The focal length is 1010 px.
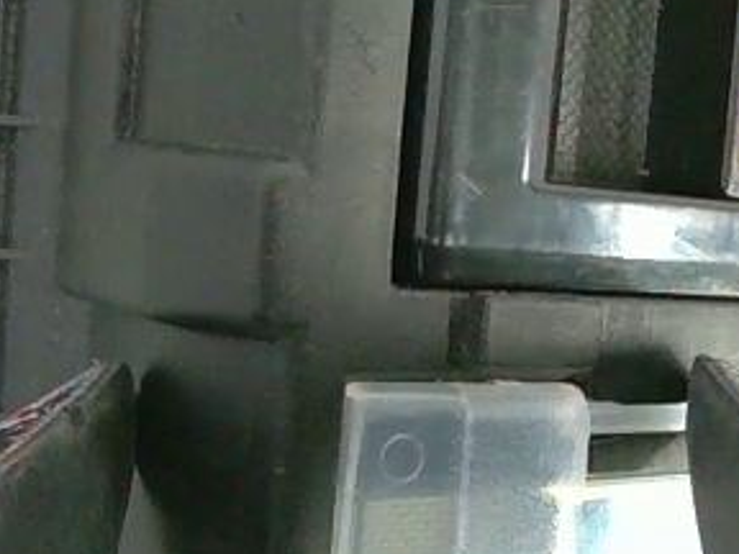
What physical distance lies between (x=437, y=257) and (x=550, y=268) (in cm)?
1.7

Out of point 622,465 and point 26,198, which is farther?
point 26,198

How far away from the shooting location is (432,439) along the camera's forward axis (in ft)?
0.428

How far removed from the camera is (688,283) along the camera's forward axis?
0.492 feet

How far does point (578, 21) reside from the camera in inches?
5.95

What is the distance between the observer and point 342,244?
0.415 ft

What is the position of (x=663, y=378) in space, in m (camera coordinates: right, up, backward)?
(0.044, -0.015, -0.149)

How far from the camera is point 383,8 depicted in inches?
4.93

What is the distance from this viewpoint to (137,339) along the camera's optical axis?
6.04 inches

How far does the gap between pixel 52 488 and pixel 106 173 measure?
5.7 centimetres

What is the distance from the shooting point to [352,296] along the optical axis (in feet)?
0.418

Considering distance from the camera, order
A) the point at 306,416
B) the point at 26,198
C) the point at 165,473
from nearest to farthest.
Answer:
the point at 306,416
the point at 165,473
the point at 26,198

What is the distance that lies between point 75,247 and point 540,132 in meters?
0.078

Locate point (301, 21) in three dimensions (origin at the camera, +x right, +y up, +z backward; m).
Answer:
(-0.008, 0.032, -0.125)

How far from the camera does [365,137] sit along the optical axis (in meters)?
0.126

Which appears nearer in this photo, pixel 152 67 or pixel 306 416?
pixel 306 416

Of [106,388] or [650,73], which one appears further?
[650,73]

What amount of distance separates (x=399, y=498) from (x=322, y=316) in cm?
2.6

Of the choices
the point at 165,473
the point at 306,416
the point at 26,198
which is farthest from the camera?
the point at 26,198

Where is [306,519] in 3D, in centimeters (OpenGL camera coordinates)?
(-0.8, -3.0, -12.7)

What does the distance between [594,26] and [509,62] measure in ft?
0.089

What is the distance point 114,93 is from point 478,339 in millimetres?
68

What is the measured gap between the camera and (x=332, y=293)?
12.6 centimetres
